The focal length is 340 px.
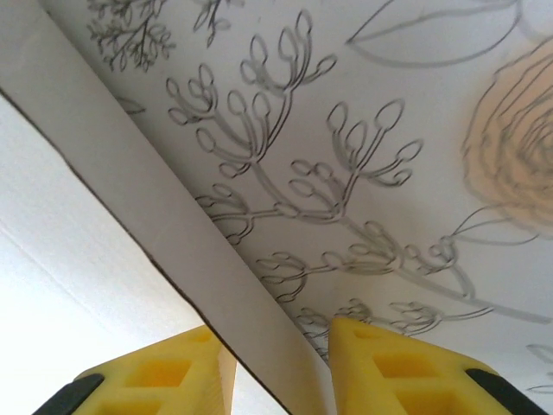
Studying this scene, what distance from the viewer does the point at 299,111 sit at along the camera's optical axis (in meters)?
0.068

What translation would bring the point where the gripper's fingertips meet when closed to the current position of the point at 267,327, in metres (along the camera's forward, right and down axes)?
(-0.007, -0.004, -0.005)

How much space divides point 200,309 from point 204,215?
23 millimetres

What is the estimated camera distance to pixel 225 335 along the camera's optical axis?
0.073 metres

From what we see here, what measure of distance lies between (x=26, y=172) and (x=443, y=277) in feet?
0.346

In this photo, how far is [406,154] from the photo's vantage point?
0.221ft

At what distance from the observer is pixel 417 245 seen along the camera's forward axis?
0.254 ft

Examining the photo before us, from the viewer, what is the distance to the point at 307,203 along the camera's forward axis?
0.256 feet

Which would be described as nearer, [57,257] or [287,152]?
[287,152]

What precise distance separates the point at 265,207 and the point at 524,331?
0.072 m

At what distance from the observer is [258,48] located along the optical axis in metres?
0.063

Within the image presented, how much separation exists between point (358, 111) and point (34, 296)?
0.116 m

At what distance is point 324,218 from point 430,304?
1.43 inches

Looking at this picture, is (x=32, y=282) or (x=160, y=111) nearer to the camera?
(x=160, y=111)

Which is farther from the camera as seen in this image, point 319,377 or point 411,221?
point 319,377

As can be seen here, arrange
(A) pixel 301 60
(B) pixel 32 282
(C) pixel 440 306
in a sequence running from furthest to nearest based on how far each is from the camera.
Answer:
1. (B) pixel 32 282
2. (C) pixel 440 306
3. (A) pixel 301 60

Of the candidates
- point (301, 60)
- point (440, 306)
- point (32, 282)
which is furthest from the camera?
point (32, 282)

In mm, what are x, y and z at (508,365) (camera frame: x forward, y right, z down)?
(90, 62, 43)

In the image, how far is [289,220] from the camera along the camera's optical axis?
82 millimetres

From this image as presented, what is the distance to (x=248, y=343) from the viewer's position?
0.257ft

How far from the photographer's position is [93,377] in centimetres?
6.3

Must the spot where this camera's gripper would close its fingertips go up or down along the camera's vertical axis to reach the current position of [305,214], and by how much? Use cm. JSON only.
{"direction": "up", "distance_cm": 3.4}

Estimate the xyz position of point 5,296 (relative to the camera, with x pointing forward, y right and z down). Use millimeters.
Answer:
(113, -92, 30)

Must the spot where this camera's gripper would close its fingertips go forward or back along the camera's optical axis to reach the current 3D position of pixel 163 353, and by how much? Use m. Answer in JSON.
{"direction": "back", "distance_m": 0.021}

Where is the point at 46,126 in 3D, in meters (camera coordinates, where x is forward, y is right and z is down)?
(0.058, -0.040, -0.014)

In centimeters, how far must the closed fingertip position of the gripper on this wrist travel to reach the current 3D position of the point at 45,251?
7.3
